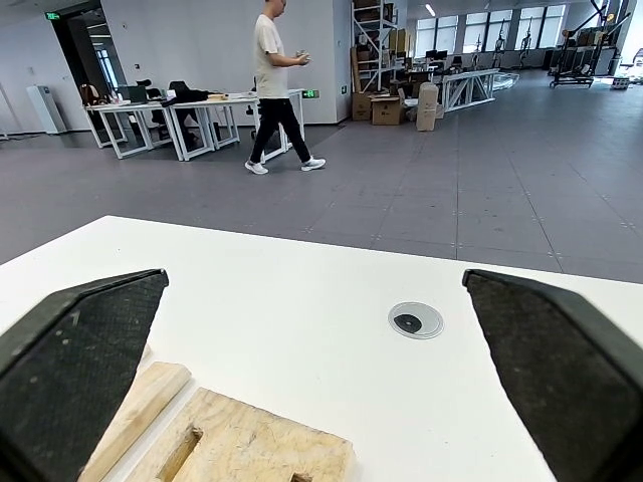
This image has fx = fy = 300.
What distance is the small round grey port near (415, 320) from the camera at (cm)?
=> Roughly 33.9cm.
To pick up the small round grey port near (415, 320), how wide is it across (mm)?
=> I'd put it at 56mm.
